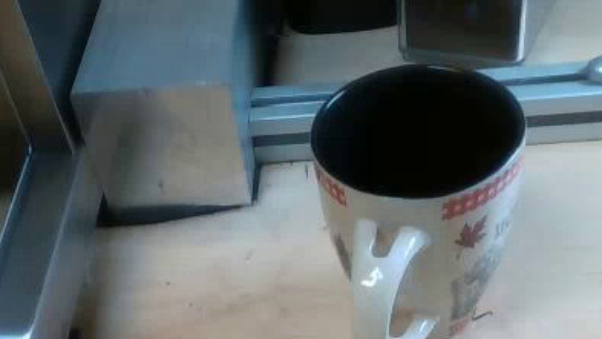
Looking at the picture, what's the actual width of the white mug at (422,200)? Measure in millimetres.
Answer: 73 millimetres
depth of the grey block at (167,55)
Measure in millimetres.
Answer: 461 millimetres
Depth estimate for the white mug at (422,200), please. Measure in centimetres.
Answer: 33.5 centimetres
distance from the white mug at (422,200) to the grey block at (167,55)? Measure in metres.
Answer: 0.183 metres
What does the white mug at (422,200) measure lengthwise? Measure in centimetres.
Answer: 11.7 centimetres
